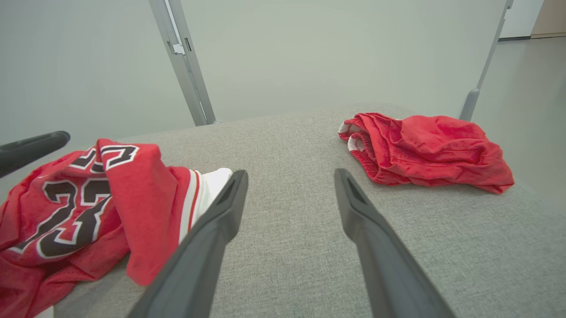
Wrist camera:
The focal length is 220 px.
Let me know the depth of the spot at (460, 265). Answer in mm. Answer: around 174 mm
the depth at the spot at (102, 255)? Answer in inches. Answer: around 6.9 in
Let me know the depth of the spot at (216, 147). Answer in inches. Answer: around 13.6 in
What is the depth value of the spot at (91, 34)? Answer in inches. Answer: around 22.4 in
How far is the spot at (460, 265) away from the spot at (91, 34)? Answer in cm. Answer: around 88.4 cm
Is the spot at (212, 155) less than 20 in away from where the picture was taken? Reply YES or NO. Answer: YES
